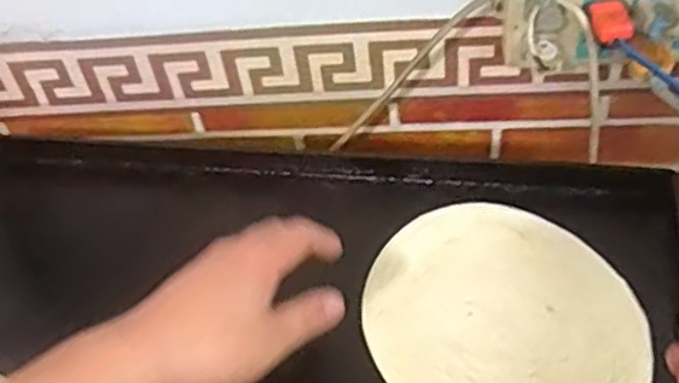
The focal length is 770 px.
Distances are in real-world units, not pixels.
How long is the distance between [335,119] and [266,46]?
11.7 cm

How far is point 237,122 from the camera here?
846 millimetres

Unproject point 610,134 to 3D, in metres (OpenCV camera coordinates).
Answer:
(0.286, -0.060, 0.807)

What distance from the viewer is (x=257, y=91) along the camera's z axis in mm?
808

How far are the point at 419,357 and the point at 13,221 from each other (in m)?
0.415

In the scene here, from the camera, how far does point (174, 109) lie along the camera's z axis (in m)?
0.830

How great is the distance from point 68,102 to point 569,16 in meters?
0.526

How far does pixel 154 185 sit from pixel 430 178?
0.270 metres

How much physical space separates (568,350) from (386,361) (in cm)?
13.2

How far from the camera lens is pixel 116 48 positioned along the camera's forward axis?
2.556ft

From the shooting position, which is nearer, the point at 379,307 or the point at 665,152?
the point at 379,307

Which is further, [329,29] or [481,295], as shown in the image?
[329,29]

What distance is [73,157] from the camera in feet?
2.471

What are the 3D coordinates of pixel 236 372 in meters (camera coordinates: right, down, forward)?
(-0.056, 0.099, 0.426)

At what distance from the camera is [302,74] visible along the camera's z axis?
78.7cm

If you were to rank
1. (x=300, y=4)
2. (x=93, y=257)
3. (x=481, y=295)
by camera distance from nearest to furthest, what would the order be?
(x=481, y=295)
(x=93, y=257)
(x=300, y=4)

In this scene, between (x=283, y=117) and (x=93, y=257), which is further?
(x=283, y=117)

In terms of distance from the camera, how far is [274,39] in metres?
0.757

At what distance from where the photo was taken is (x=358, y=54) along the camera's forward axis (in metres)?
0.766

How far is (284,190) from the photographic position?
2.379ft

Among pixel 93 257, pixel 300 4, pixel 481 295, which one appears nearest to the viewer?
pixel 481 295

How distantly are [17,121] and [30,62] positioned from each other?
9.0 cm

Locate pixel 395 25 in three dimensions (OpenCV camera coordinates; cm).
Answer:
(5.5, -16.2, 74.6)
